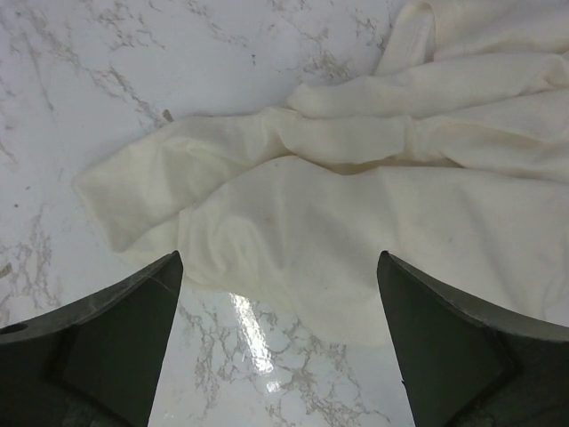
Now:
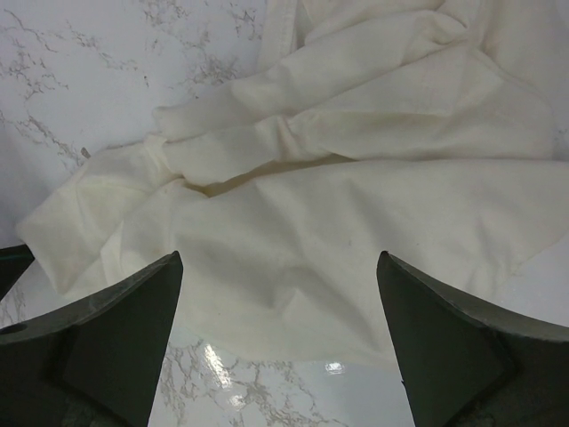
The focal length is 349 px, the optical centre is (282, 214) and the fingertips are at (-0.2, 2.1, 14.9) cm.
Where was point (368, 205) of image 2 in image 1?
[471, 208]
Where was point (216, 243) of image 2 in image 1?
[336, 220]
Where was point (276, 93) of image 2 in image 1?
[404, 96]
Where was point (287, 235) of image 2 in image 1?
[393, 223]
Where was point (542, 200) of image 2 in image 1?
out of view
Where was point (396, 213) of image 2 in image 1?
[494, 219]
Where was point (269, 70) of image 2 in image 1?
[397, 75]
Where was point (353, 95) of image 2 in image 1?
[478, 111]
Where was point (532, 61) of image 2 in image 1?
out of view
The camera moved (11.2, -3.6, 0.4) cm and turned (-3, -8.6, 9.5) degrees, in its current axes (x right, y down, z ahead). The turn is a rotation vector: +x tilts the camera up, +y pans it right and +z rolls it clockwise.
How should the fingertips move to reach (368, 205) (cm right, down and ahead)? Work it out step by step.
In image 1: (471, 208)
Lens distortion: small
Without the rotation = (471, 208) rotated by (3, 8.6, -9.5) degrees = (541, 149)
Parallax in x = 541 - 368 = 173 px
Pixels from centre = 541 - 282 = 259 px
Depth = (focal length * move right - pixels from centre * move ahead) / parallax = (349 * 11.2 - 259 * 0.4) / 173 = (3908.8 - 103.6) / 173 = 3805.2 / 173 = 22.0 cm
Right of the camera = (x - centre x) * depth / focal length = (368 - 282) * 22.0 / 349 = 5.4 cm
Down from the camera = (y - centre y) * depth / focal length = (205 - 214) * 22.0 / 349 = -0.6 cm
Offset = (right, down, depth) - fingertips = (5.4, -0.6, 22.0) - (-0.2, 2.1, 14.9) = (5.6, -2.7, 7.1) cm
Would the fingertips close on that exact spot? no
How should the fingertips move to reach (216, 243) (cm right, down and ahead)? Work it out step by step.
In image 1: (336, 220)
Lens distortion: small
Without the rotation = (336, 220) rotated by (3, 8.6, -9.5) degrees = (390, 188)
Parallax in x = 390 - 216 = 174 px
Pixels from centre = 390 - 282 = 108 px
Depth = (focal length * move right - pixels from centre * move ahead) / parallax = (349 * 11.2 - 108 * 0.4) / 174 = (3908.8 - 43.2) / 174 = 3865.6 / 174 = 22.2 cm
Right of the camera = (x - centre x) * depth / focal length = (216 - 282) * 22.2 / 349 = -4.2 cm
Down from the camera = (y - centre y) * depth / focal length = (243 - 214) * 22.2 / 349 = 1.8 cm
Offset = (right, down, depth) - fingertips = (-4.2, 1.8, 22.2) - (-0.2, 2.1, 14.9) = (-4.0, -0.3, 7.3) cm
Would the fingertips close on that exact spot? no
